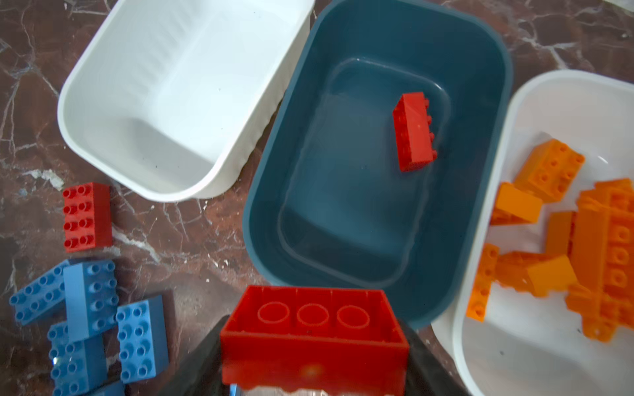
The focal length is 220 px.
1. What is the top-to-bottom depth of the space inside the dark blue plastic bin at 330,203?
6.4 cm
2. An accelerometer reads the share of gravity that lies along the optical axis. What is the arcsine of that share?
81°
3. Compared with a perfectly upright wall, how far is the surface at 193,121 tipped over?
90°
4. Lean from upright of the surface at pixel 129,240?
90°
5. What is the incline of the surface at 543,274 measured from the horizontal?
1°
